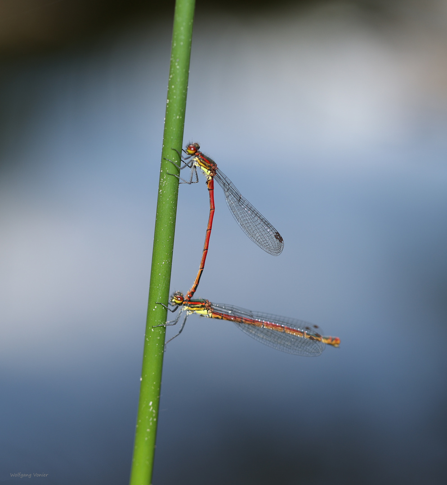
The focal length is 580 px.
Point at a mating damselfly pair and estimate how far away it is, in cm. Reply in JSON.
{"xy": [264, 239], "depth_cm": 12.0}
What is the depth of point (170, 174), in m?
0.07
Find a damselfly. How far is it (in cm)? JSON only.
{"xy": [259, 326], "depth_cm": 11.7}
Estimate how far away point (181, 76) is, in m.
0.07
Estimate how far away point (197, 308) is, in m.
0.10
